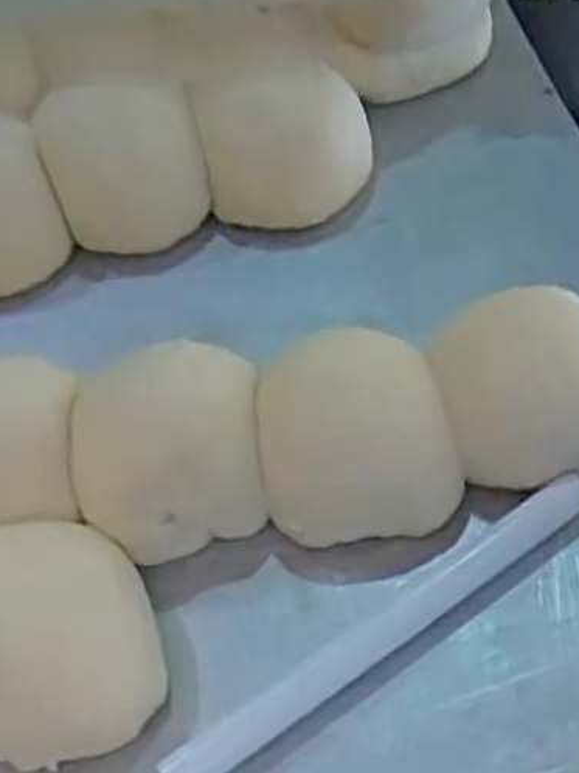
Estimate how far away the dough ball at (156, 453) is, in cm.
54.6
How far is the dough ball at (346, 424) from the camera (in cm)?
55.2
